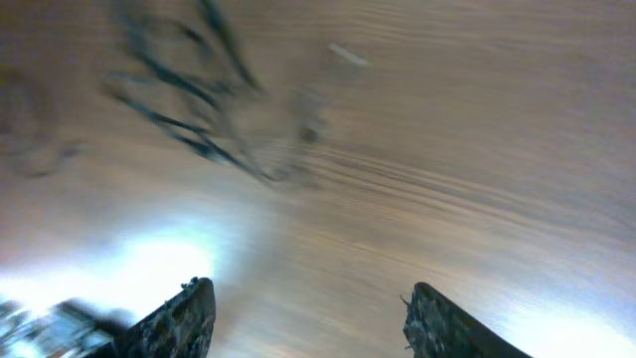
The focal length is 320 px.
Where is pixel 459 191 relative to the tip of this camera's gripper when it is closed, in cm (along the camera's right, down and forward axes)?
(15.2, -2.1, 24.2)

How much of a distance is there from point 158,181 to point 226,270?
175 millimetres

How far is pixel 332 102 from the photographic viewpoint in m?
0.39

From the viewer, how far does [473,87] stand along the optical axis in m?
0.33

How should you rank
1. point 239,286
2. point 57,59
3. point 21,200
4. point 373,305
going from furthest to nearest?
point 21,200 → point 57,59 → point 239,286 → point 373,305

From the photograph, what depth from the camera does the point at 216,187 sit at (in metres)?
0.45

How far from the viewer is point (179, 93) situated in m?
0.47

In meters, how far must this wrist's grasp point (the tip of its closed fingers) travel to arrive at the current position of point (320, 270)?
0.31

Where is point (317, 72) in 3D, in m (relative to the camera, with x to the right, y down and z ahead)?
(0.003, -0.129, 0.392)

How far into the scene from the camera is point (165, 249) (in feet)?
1.61

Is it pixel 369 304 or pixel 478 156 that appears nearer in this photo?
pixel 478 156

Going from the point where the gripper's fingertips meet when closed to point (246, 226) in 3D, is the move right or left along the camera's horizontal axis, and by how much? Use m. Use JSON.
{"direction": "left", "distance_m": 0.092}

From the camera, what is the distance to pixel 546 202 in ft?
1.01

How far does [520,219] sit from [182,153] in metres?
0.43

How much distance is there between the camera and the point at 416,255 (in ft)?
1.16

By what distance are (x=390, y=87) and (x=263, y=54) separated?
0.17 metres

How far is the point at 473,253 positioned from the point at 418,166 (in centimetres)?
10.6

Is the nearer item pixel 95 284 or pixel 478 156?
pixel 478 156

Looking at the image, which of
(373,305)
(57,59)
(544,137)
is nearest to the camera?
(544,137)

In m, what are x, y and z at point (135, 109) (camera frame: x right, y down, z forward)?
(-0.284, -0.108, 0.507)

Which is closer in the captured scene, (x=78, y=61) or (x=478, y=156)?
(x=478, y=156)

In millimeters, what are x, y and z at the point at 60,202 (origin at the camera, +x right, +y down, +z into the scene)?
(-466, 44, 583)

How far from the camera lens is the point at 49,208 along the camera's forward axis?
59.4cm

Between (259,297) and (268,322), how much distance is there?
0.03m

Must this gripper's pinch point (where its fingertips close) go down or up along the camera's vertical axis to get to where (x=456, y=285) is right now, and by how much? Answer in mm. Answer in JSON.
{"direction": "down", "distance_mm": 79}

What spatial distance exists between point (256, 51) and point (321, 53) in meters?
0.09

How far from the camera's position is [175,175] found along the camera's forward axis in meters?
0.48
